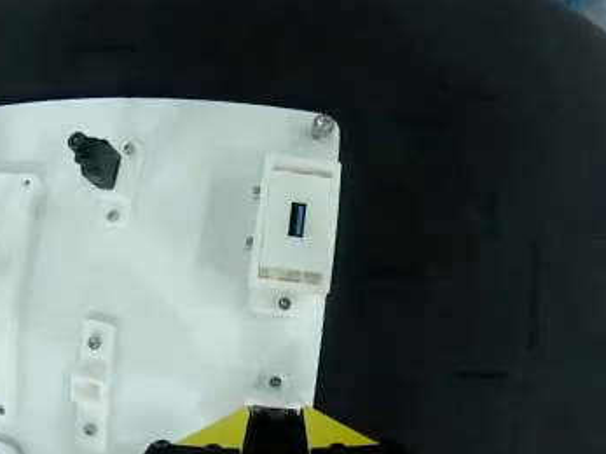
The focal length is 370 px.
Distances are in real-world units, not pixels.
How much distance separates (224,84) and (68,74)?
0.094 m

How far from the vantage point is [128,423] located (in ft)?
0.408

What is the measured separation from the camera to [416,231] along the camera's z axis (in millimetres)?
163

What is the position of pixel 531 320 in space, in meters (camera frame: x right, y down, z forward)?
(0.118, 0.044, 0.159)

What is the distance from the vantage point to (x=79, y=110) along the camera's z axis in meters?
0.155

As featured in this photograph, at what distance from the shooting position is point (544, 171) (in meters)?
0.178

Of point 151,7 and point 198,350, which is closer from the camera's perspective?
point 198,350

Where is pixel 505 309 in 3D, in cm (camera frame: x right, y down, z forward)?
(10.0, 3.8, 15.9)

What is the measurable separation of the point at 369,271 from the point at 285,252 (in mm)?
47

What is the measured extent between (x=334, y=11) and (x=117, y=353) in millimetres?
208

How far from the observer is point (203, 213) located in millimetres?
148

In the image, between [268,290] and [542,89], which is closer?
[268,290]

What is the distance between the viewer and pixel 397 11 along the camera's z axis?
0.194m

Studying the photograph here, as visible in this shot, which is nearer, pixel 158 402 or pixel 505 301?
pixel 158 402

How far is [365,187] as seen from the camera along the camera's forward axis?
16.5 centimetres

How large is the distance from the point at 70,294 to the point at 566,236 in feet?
0.830

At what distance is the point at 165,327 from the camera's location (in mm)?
136

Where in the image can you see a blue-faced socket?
(292, 226)
